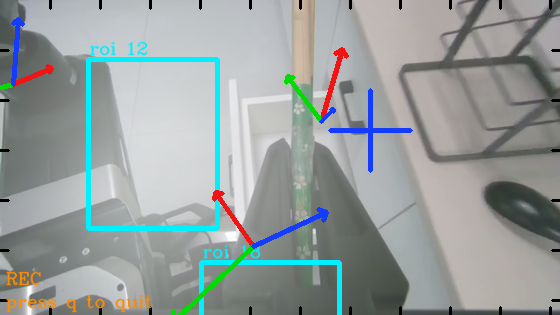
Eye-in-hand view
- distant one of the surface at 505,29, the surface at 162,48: the surface at 162,48
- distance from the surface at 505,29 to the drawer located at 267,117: 0.50 meters
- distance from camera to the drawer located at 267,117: 0.74 meters
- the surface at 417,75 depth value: 0.32 meters
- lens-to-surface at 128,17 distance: 1.68 meters
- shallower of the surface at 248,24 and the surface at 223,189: the surface at 223,189
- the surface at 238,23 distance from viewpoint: 1.46 meters
